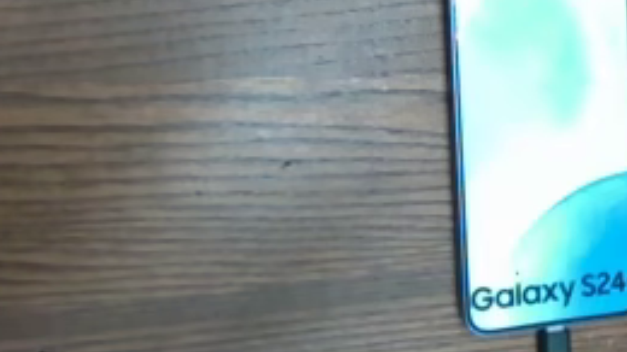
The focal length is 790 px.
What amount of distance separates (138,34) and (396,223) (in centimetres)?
11.0

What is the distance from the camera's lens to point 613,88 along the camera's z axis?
0.949 ft

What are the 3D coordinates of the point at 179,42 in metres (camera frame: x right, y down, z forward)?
(-0.043, -0.045, 0.273)

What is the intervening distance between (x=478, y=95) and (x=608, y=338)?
11.4 centimetres

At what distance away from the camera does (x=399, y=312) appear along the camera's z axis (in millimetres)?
290

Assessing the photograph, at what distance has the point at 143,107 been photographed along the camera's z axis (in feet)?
0.894

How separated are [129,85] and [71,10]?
30mm

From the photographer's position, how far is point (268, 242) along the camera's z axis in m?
0.281

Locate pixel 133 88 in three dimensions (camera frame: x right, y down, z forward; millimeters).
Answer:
(-58, -29, 272)

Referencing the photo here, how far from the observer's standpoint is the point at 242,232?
28.0 centimetres

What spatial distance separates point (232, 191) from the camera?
27.8cm

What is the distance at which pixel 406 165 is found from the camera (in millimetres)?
287

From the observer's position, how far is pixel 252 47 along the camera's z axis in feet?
0.908

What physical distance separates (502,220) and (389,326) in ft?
0.187

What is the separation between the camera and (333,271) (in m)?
0.285

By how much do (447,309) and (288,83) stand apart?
0.336 ft

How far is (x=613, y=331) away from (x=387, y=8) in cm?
15.7

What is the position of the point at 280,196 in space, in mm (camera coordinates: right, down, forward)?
(-10, 7, 281)
